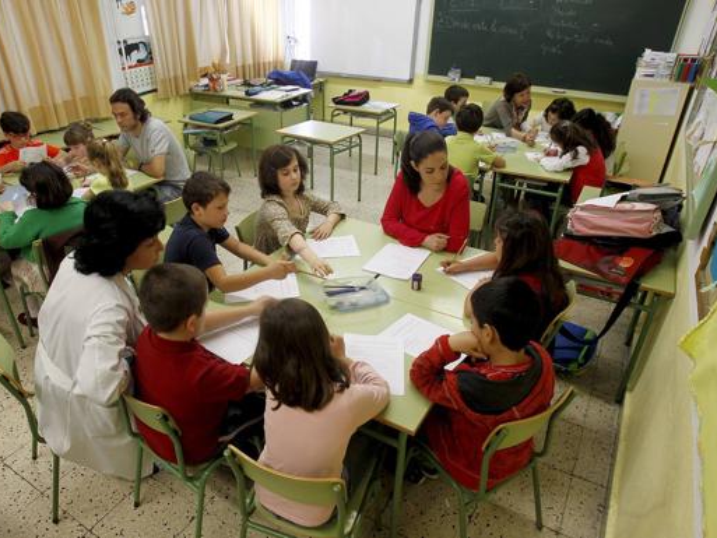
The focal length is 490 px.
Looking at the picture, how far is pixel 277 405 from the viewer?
55.1 inches

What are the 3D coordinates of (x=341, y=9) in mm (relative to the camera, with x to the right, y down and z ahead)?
(-245, -3679, 6964)

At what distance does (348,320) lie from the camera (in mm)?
1999

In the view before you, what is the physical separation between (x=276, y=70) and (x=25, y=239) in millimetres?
5115

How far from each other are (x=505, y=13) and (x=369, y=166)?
2395 mm

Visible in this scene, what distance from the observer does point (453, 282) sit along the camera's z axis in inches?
90.4

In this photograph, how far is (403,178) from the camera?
274 centimetres

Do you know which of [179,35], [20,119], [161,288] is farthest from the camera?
[179,35]

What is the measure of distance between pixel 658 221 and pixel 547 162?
1.48 m

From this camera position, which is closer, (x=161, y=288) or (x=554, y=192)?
(x=161, y=288)

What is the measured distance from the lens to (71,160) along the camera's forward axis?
3565mm

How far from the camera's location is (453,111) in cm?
474

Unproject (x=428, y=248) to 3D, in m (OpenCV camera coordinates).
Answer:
(0.36, -0.11, 2.58)

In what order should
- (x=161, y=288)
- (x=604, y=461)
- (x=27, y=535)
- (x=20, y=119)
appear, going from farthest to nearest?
(x=20, y=119)
(x=604, y=461)
(x=27, y=535)
(x=161, y=288)

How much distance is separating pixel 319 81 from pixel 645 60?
4165mm

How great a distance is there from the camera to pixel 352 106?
5862mm

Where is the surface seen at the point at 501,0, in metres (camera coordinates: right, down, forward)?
(1.68, -3.18, 5.94)

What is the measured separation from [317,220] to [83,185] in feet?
6.86

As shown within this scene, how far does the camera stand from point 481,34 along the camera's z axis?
243 inches

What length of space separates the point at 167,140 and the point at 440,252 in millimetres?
2330

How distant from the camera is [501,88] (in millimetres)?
6299

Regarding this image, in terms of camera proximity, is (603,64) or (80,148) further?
(603,64)

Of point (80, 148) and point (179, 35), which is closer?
point (80, 148)
